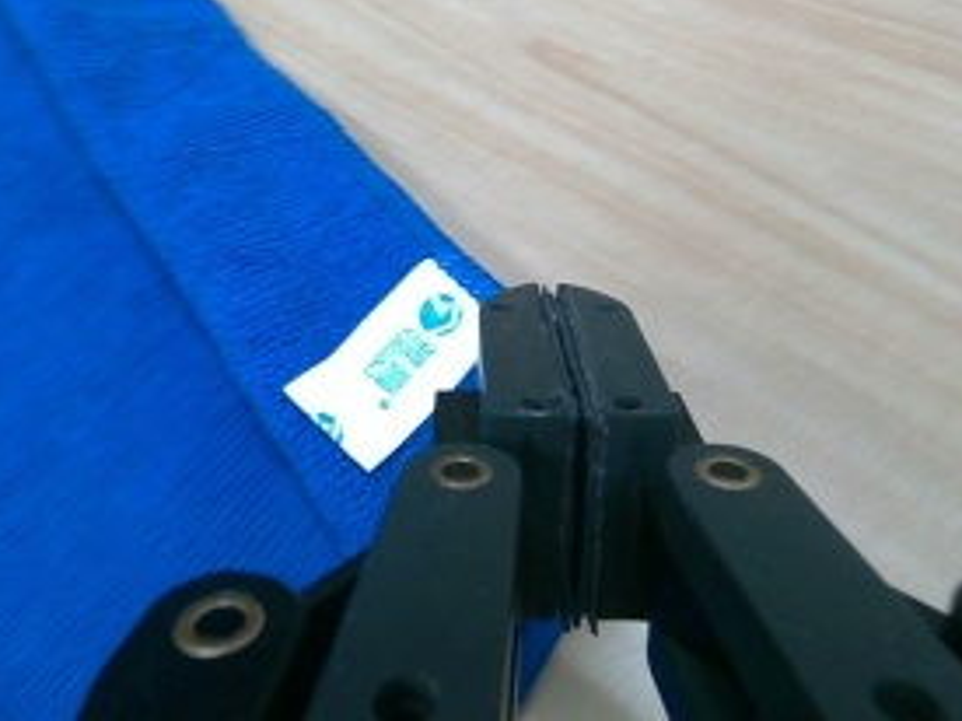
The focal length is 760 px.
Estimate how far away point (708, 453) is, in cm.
7.4
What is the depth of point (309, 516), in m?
0.136
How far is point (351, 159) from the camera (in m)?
0.172
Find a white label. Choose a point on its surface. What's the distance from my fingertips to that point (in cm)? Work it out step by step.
Where the fingertips would meet: pixel (541, 344), depth ≈ 11.2 cm
White label: pixel (407, 355), depth ≈ 14.8 cm
Ahead = object depth − fingertip depth = 14.8 − 11.2 = 3.6 cm
Right of the fingertips ≈ -2.3 cm
Down from the fingertips ≈ 0.4 cm
Distance = √(ahead² + right² + down²) = √(3.6² + (-2.3)² + 0.4²) = 4.3 cm
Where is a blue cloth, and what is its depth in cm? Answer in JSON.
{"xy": [71, 229], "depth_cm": 17.0}
